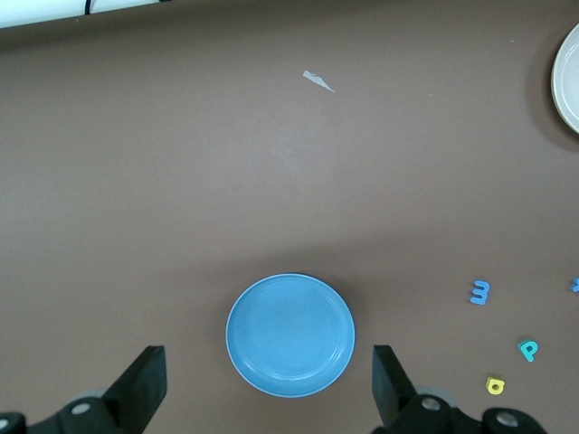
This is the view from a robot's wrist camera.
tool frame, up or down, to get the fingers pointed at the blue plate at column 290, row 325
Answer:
down
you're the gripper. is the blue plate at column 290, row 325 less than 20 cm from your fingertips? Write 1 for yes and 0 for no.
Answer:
0
